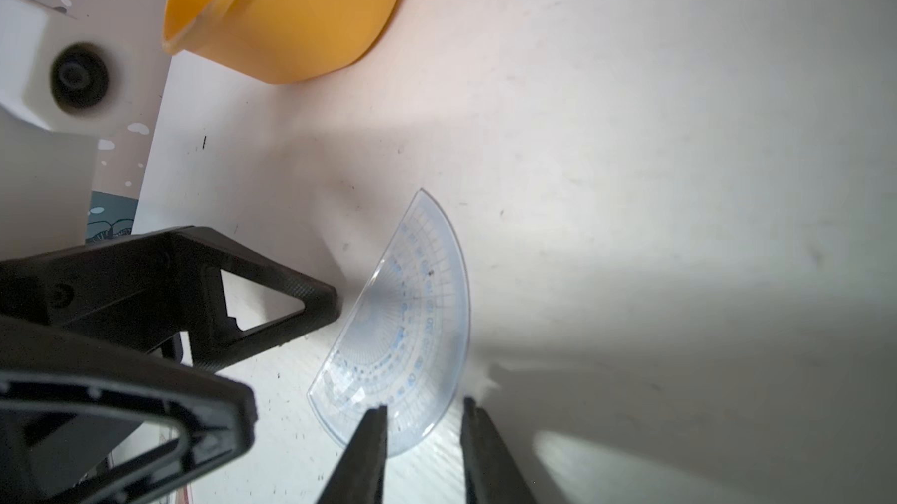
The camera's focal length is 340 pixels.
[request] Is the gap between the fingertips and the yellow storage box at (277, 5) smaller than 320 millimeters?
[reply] yes
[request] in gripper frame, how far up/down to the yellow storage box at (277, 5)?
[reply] 103 millimeters up
